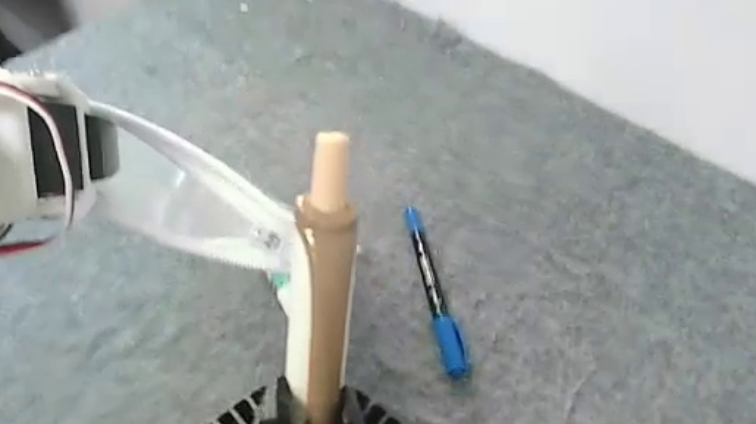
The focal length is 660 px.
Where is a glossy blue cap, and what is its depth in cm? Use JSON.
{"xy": [451, 342], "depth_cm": 45.9}
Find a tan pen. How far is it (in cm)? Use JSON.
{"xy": [326, 219], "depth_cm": 11.5}
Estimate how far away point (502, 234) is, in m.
0.532
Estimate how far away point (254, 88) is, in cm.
67.6
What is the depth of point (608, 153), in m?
0.581
